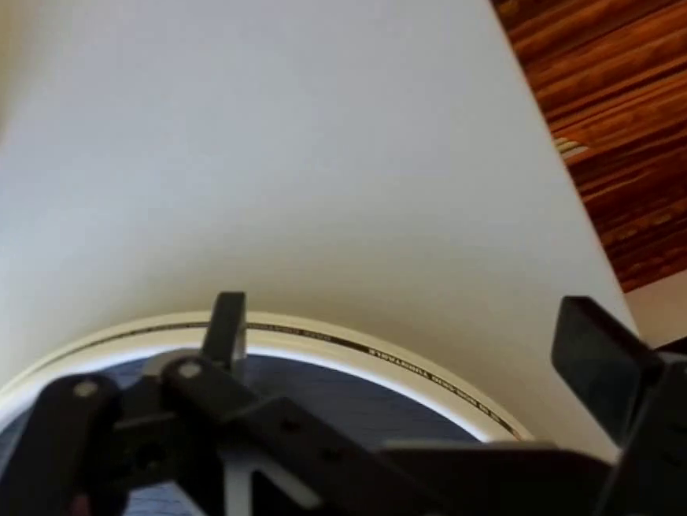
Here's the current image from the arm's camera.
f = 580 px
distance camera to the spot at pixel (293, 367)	317 millimetres
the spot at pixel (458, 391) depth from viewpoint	316 millimetres
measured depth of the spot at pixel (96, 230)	320 millimetres
